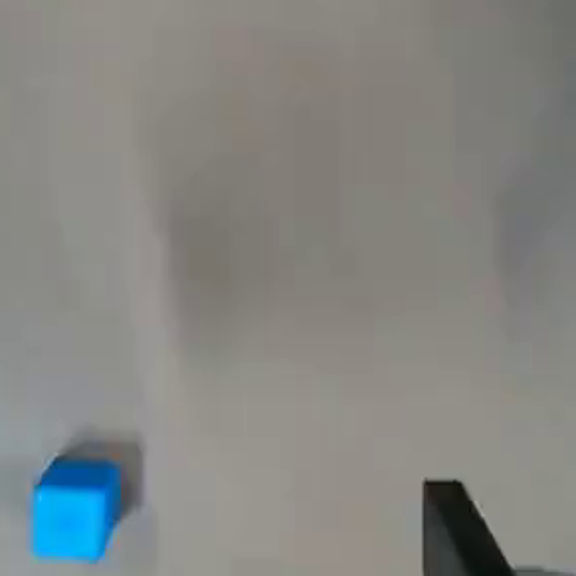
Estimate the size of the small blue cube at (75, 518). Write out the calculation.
Real size ≈ 2.6 cm
Endpoints: (73, 558), (79, 459)
Apparent size = √((79 - 73)² + (558 - 459)²) = 99 px
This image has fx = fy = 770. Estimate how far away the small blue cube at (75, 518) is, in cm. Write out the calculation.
Distance from the camera = focal length · real size / apparent size = 770 · 2.6 / 99 = 20.2 cm
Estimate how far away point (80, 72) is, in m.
0.216
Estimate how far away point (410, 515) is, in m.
0.229
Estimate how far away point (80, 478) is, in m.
0.214
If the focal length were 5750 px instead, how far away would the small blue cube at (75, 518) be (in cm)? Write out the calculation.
Distance from the camera = focal length · real size / apparent size = 5750 · 2.6 / 99 = 151.0 cm
